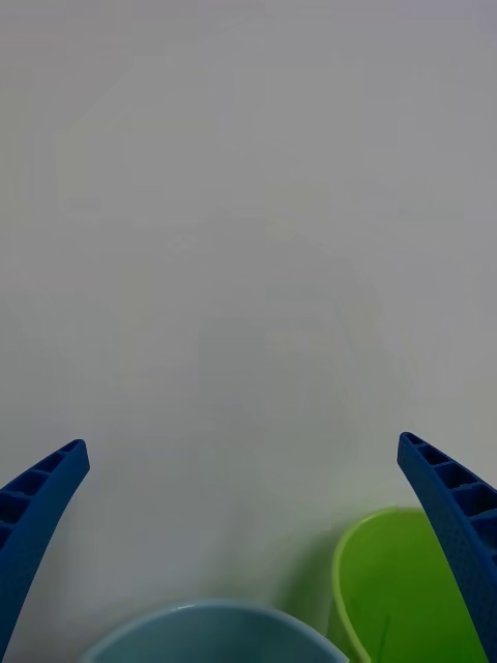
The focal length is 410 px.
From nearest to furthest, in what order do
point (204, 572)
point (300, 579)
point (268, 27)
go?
point (268, 27)
point (204, 572)
point (300, 579)

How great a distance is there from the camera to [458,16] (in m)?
0.258

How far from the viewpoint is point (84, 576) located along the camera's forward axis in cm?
20.1

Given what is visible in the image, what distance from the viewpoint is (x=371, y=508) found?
0.999 ft

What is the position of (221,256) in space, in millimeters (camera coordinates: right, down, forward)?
(-13, -40, 212)

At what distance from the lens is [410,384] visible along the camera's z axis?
297 millimetres

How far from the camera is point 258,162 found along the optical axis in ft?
0.700

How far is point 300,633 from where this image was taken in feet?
0.702

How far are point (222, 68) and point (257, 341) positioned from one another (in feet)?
0.455

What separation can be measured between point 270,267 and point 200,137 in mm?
75

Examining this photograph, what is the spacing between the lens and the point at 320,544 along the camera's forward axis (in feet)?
0.937

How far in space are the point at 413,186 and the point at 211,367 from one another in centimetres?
17.7

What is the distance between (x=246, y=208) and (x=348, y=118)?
0.086m

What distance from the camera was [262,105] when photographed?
0.688 ft

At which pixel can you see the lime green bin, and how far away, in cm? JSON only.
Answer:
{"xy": [415, 581], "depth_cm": 31.1}

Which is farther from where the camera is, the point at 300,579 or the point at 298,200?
the point at 300,579

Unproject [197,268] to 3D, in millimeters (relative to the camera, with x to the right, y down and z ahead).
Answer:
(-25, -33, 207)
